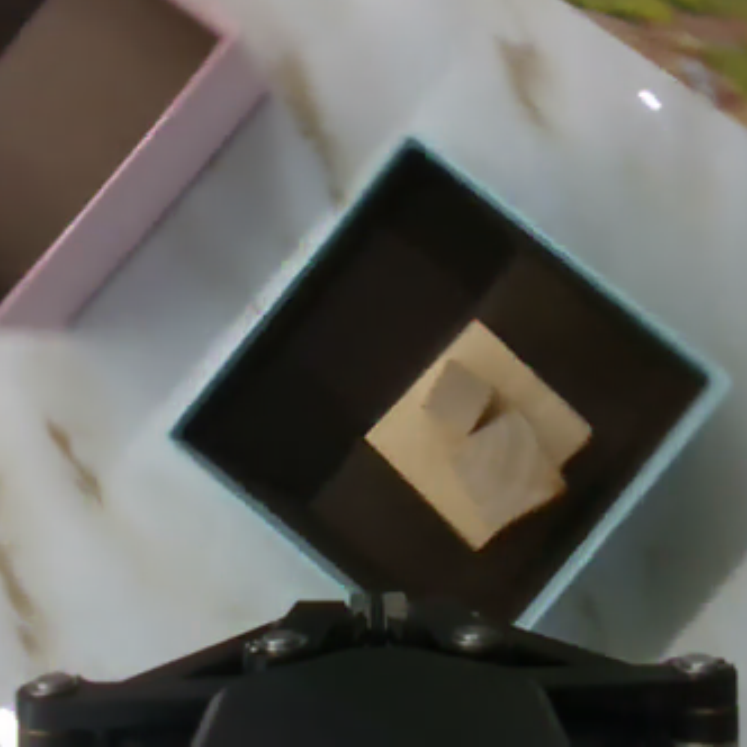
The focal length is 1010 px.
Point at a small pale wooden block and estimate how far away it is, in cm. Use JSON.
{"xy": [457, 401], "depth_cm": 35.2}
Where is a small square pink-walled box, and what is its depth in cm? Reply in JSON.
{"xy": [7, 82], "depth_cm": 43.8}
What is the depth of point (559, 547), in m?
0.393
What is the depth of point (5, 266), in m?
0.435
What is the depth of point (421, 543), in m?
0.424
